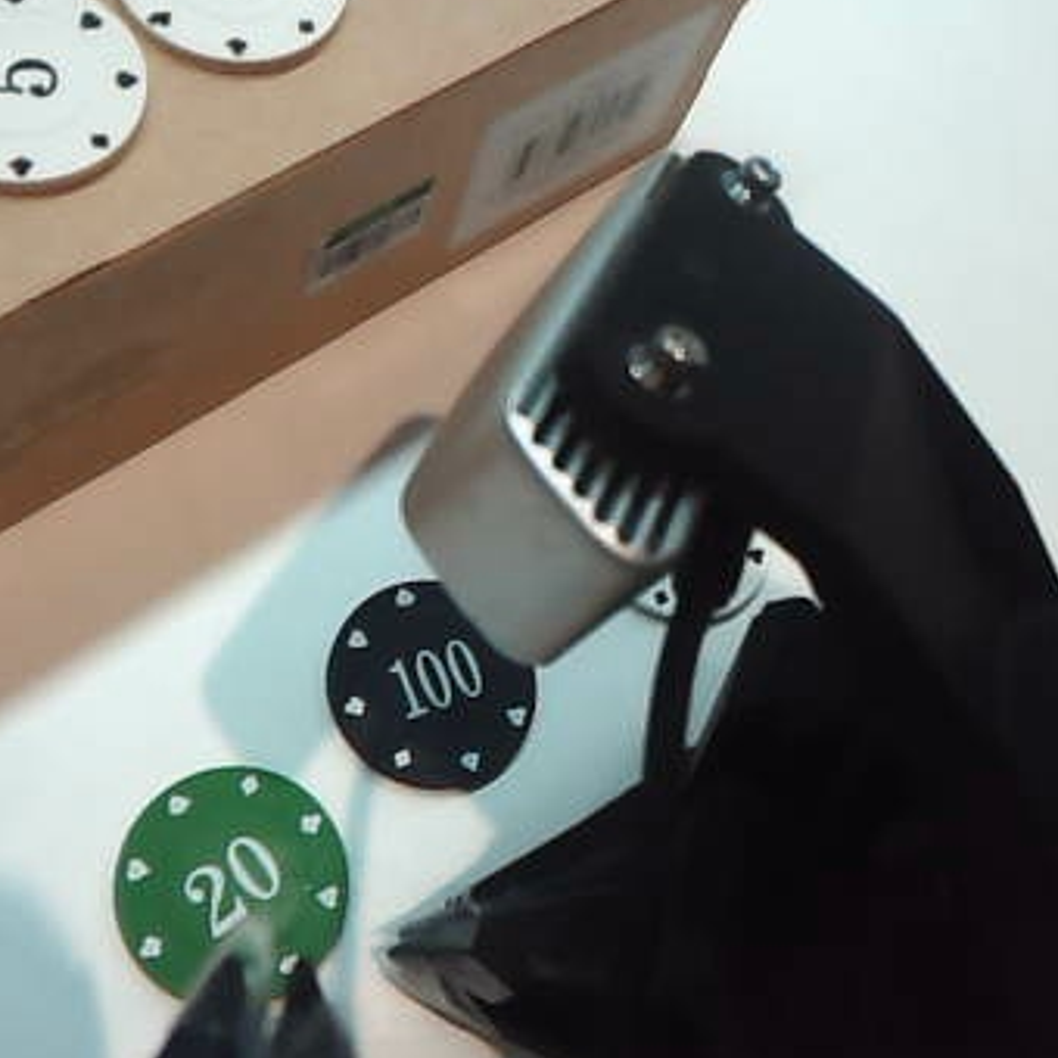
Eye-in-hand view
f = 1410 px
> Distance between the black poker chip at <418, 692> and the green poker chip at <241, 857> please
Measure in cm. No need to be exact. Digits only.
4
